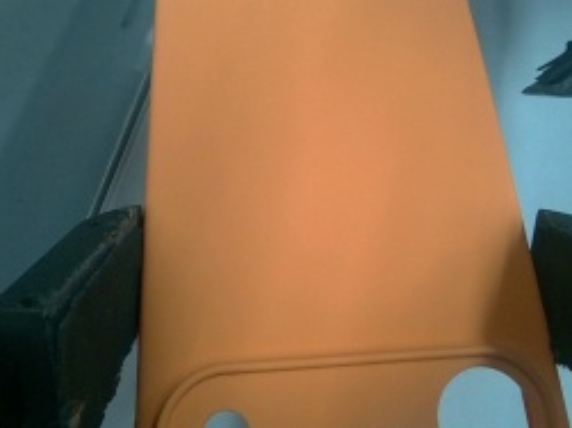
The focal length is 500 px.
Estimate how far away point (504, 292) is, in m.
0.083
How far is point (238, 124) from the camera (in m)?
0.093
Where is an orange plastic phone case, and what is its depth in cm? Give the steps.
Position in the image: (338, 281)
Edges: (146, 204), (516, 204)
Span in the image = 516 - 146 = 370 px
Physical span ≈ 6.6 cm
Depth = focal length × physical span / span in the image = 500 × 6.6 / 370 = 8.9 cm
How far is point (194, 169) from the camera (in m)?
0.090
